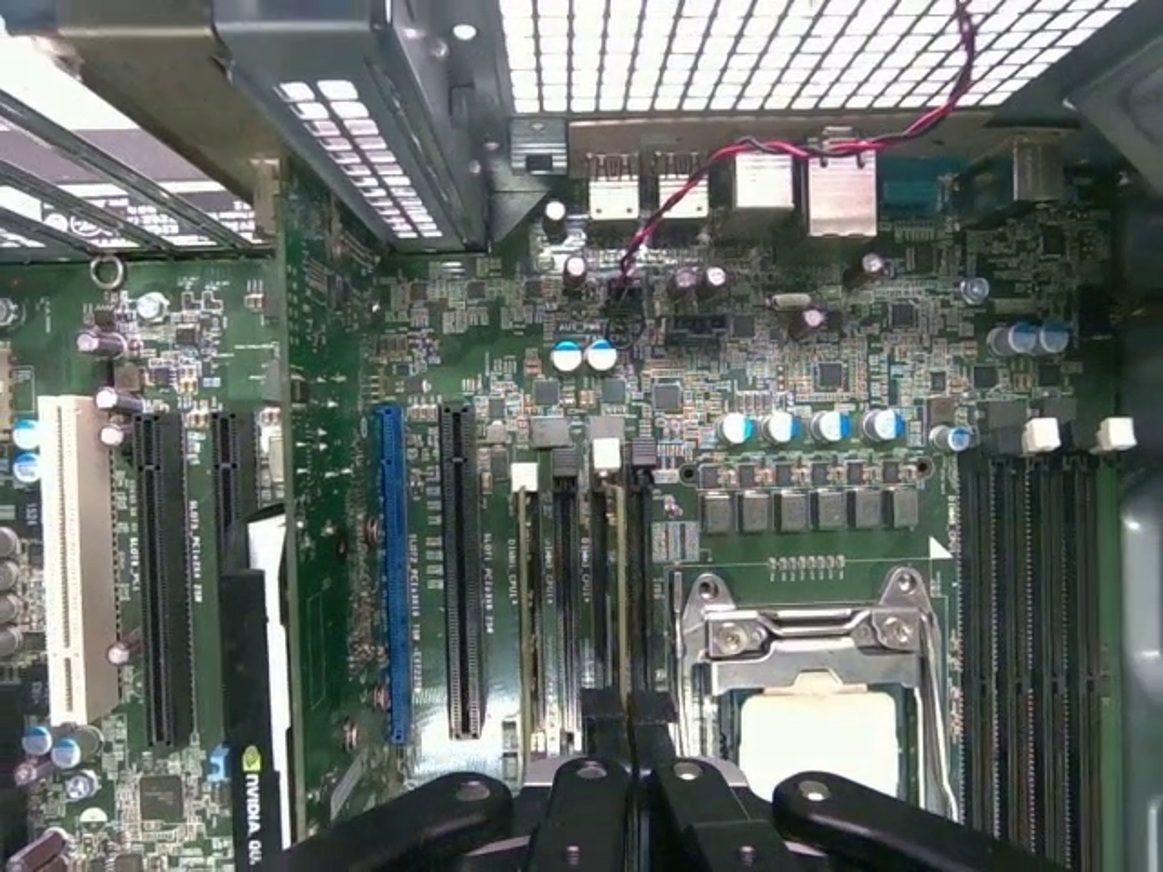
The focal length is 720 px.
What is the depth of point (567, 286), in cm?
19.7
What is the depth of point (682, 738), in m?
0.198
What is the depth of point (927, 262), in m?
0.202
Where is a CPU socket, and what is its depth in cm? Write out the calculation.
Location: (820, 729)
Edge pixels: (684, 701), (944, 691)
Size in pixels = sqrt((944 - 684)**2 + (701 - 691)**2) = 260 px
Actual size ~ 7.2 cm
Distance = focal length * actual size / size in pixels = 720 * 7.2 / 260 = 19.9 cm
